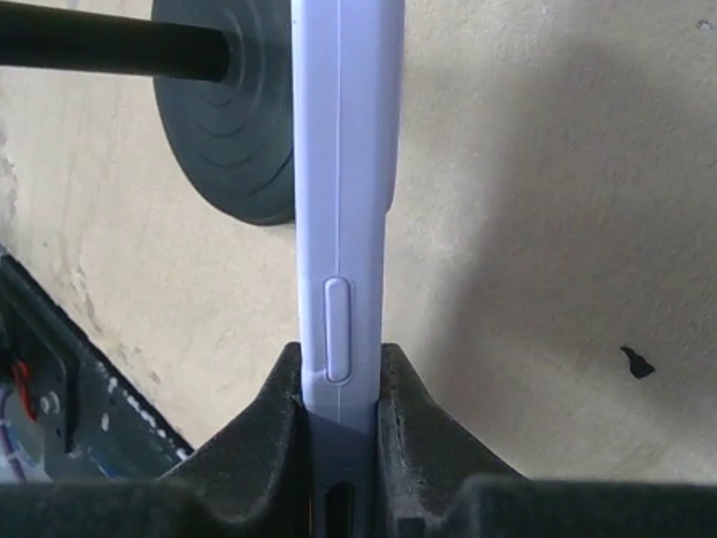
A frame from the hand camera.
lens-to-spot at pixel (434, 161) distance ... 7.7 inches
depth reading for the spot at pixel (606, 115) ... 6.2 inches
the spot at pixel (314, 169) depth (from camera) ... 3.5 inches
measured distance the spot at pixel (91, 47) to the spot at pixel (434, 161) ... 3.9 inches
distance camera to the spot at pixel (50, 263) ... 16.7 inches
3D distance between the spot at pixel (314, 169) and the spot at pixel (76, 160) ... 12.5 inches
